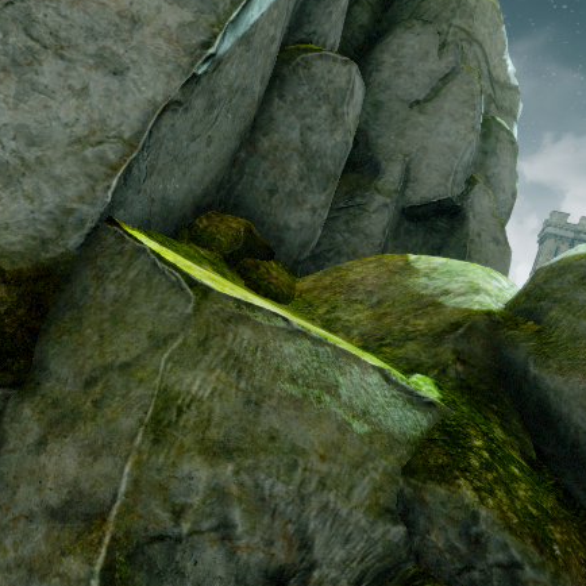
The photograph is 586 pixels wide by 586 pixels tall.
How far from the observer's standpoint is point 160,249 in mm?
3170

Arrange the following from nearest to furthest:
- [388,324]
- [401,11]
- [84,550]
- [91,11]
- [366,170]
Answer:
[84,550] → [91,11] → [388,324] → [366,170] → [401,11]

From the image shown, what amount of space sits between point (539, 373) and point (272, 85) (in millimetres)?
4929

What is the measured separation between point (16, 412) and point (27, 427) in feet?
0.51

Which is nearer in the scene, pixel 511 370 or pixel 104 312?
pixel 104 312

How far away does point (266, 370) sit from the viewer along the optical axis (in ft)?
8.68

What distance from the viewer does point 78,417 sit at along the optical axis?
2336 millimetres

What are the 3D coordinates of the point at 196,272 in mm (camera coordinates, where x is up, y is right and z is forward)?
(156, -691, 3007)

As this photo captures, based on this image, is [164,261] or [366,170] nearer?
[164,261]

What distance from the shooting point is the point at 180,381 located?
2.41 m

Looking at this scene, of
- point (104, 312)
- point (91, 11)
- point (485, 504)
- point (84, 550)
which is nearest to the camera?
point (84, 550)

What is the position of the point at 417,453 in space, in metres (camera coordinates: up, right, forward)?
(-0.99, 0.77, 2.88)

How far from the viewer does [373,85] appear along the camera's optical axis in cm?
910

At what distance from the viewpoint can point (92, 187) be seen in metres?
3.37

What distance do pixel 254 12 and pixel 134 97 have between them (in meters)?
1.72

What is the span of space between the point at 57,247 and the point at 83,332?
0.96 metres

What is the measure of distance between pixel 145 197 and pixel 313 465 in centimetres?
286

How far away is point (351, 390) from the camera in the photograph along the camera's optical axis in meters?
2.86

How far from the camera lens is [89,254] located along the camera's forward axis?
10.9 ft

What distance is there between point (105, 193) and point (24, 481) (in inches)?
86.0

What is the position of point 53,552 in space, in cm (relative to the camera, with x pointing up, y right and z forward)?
(-118, -110, 198)

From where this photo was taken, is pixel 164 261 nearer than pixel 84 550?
No

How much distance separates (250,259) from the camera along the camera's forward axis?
18.3 feet
